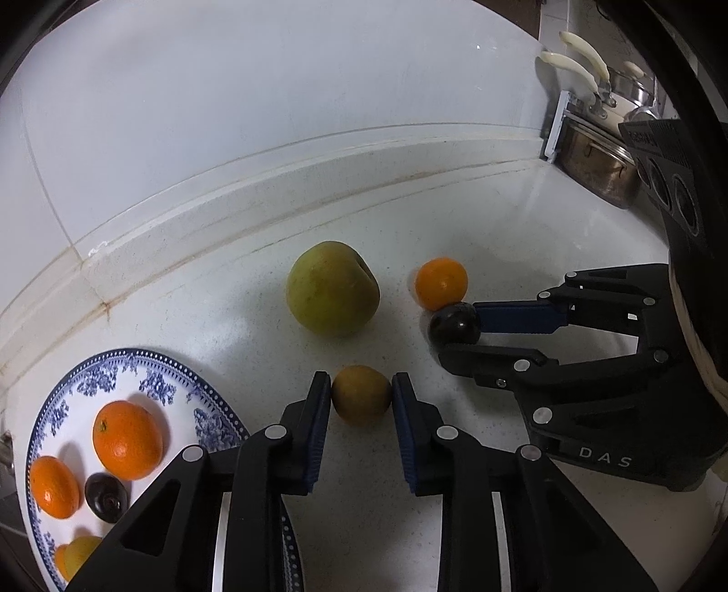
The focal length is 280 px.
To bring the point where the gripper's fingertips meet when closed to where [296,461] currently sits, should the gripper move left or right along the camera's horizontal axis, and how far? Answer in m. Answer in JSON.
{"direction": "left", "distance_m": 0.018}

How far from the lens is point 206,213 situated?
0.186m

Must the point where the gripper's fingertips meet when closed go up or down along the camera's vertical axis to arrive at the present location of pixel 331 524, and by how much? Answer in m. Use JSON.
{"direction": "down", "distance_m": 0.058}

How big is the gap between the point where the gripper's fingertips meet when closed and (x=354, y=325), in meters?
0.028

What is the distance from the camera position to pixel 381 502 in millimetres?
102

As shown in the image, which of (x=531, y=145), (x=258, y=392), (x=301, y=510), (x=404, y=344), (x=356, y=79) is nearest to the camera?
(x=301, y=510)

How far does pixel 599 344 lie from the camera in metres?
0.153

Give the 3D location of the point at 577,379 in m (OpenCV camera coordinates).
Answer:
(0.076, 0.025, 0.075)

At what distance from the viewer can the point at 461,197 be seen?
0.269m

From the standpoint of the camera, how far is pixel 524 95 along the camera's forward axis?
300mm

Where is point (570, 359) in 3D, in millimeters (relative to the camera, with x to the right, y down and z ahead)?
(140, 33, 147)

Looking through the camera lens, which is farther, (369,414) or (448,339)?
(448,339)

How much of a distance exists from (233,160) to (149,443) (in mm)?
202

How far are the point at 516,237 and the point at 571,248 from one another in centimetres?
7.3

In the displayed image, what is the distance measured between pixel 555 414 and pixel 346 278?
10.3 centimetres

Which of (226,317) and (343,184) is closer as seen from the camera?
(226,317)

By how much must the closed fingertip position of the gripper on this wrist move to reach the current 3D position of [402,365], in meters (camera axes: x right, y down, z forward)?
(0.023, -0.005, 0.016)

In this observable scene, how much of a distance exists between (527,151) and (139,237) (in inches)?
22.51

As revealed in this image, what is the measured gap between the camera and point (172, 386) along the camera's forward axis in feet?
0.393

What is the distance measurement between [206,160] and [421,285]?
18.3cm

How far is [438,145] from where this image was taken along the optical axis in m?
0.275

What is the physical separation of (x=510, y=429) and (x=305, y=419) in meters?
0.106

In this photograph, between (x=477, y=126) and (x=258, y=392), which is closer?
(x=258, y=392)

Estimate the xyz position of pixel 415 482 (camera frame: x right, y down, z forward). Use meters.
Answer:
(0.015, 0.047, 0.064)

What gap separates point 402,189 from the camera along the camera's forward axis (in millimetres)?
271

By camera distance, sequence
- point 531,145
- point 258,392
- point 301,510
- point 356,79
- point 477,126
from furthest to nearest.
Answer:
point 531,145
point 477,126
point 356,79
point 258,392
point 301,510

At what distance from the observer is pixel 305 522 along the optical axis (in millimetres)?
95
